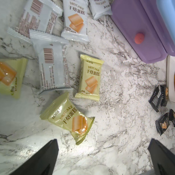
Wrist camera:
<question>In gripper terms, how much left/right and up/down until the tool tip points at the white cookies located at column 52, row 66 in cm?</question>
<answer>The alignment correction needed for the white cookies located at column 52, row 66 in the tool frame is 8 centimeters to the left and 5 centimeters up.</answer>
<question>Measure how far the purple drawers located at column 138, row 33 is from the gripper's fingertips. Answer in cm.</question>
<answer>The separation between the fingertips and the purple drawers located at column 138, row 33 measures 26 centimeters.</answer>
<question>Teleop check — nudging the hand 4.6 centimeters forward, would it still be short of the white cookies located at column 52, row 66?</question>
<answer>Yes</answer>
